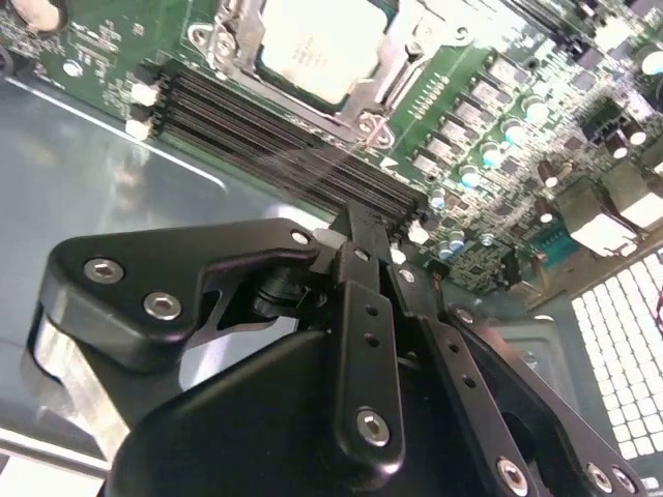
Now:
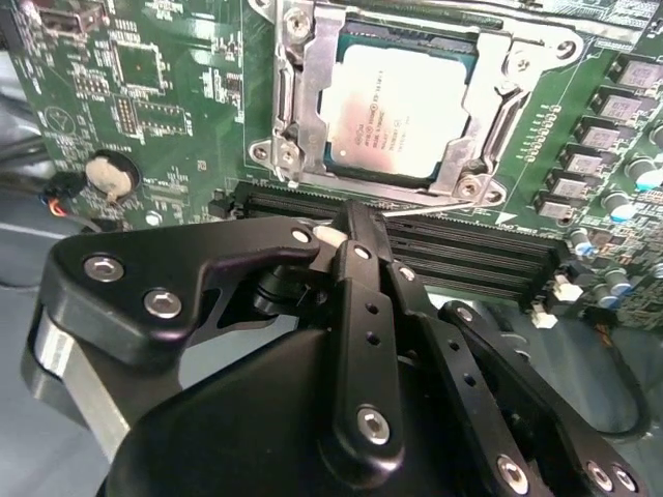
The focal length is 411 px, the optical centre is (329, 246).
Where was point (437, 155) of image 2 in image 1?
[347, 88]
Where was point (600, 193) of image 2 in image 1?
[460, 162]
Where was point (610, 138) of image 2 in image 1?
[474, 115]
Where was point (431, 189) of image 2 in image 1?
[336, 118]
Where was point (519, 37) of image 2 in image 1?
[430, 8]
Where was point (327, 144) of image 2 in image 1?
[261, 46]
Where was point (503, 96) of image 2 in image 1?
[410, 55]
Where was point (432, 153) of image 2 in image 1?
[343, 85]
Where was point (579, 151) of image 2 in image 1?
[452, 120]
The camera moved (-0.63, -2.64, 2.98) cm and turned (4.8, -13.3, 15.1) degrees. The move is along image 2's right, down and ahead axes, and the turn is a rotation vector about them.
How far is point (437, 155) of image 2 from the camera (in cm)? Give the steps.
Same point in image 1: (347, 88)
Lens distortion: small
With the camera's turn undone = (347, 88) rotated by (-4.8, 13.3, -15.1) degrees = (404, 111)
Parallax in y = 111 - 155 = -44 px
Pixels from centre = 111 - 246 = -135 px
Depth = (focal length × move down - pixels from centre × move ahead) / parallax = (411 × (-2.64) - (-135) × 2.98) / (-44) = (-1085.04 - (-402.3)) / (-44) = -682.74 / (-44) = 15.5 cm
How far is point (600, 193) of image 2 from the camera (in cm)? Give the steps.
Same point in image 1: (460, 162)
Lens distortion: small
With the camera's turn undone = (460, 162) rotated by (-4.8, 13.3, -15.1) degrees = (545, 144)
Parallax in x = 545 - 600 = -55 px
Pixels from centre = 545 - 329 = 216 px
Depth = (focal length × move right - pixels from centre × move ahead) / parallax = (411 × (-0.63) - 216 × 2.98) / (-55) = (-258.93 - 643.68) / (-55) = -902.61 / (-55) = 16.4 cm
